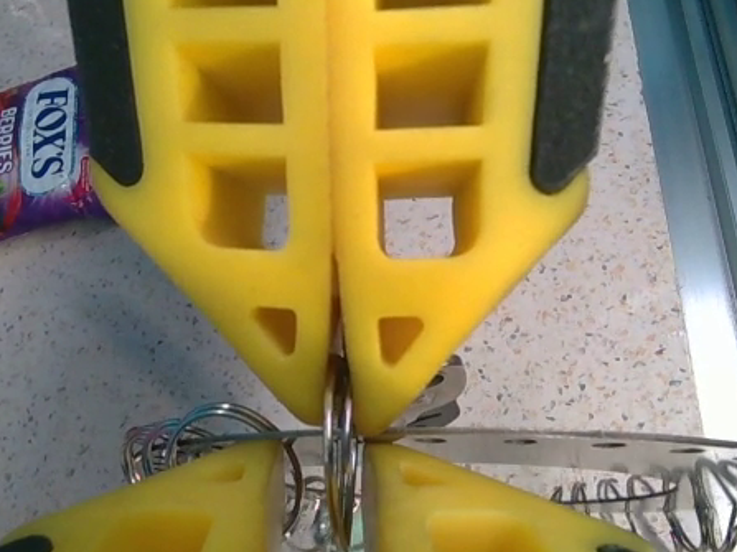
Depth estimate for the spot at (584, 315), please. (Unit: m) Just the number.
0.293
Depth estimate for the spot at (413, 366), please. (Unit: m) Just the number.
0.072
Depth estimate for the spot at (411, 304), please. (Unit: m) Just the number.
0.068
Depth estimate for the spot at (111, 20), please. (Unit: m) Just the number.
0.059
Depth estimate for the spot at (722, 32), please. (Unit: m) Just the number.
0.350
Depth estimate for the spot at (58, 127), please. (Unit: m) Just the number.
0.374
